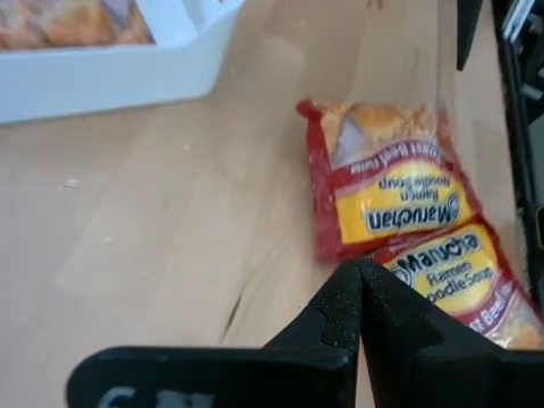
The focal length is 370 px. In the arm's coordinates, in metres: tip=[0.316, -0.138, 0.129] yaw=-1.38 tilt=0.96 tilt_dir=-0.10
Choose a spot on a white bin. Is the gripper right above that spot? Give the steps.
White bin: pixel (17, 85)
Spot straight below the gripper: (253, 351)
Error right in the picture ≈ -0.154 m
Error up in the picture ≈ 0.124 m
Picture right, in the arm's axes = (cos(yaw), sin(yaw)) = (cos(-1.38), sin(-1.38)) = (0.190, -0.982)
Picture up, in the arm's axes = (-sin(yaw), cos(yaw)) = (0.982, 0.190)
Move = error right × picture right + error up × picture up = -0.154 × (0.190, -0.982) + 0.124 × (0.982, 0.190) = (0.093, 0.175) m
Target = tip + move = (0.316, -0.138) + (0.093, 0.175) = (0.409, 0.037) m
Length of the move = √(0.093² + 0.175²) = 0.198 m
Lined up (within 0.02 m)? 0.198 ≥ 0.02, so no
